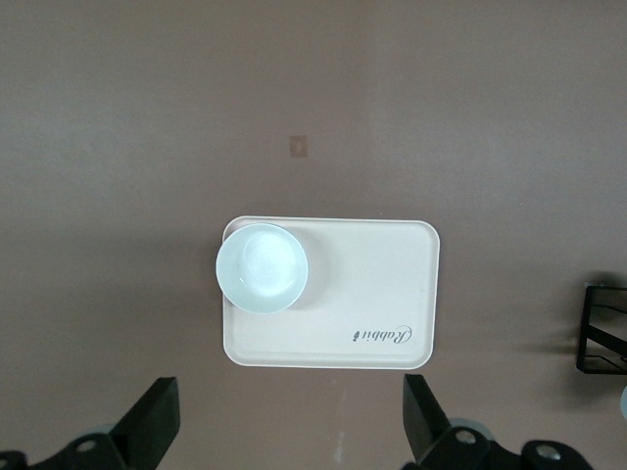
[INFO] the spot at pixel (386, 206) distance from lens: 21 inches
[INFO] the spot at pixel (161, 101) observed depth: 20 inches
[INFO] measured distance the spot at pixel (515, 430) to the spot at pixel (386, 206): 16 inches
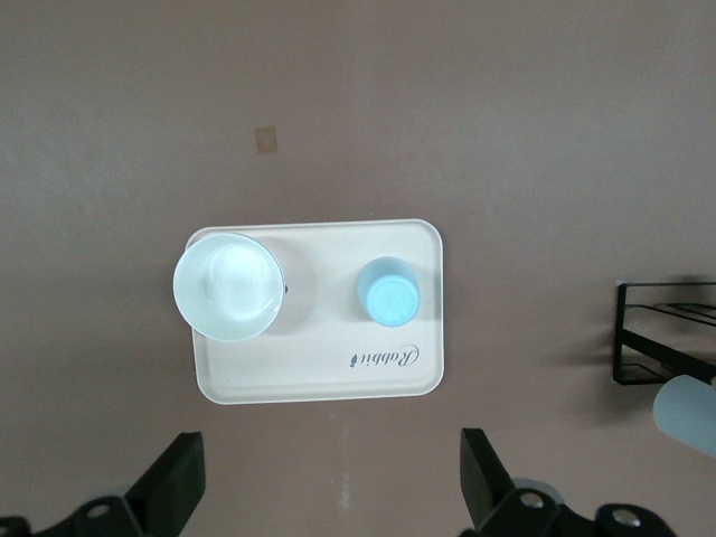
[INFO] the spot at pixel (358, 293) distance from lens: 20 inches
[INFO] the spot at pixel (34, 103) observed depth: 19 inches
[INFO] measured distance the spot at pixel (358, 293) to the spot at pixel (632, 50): 17 inches
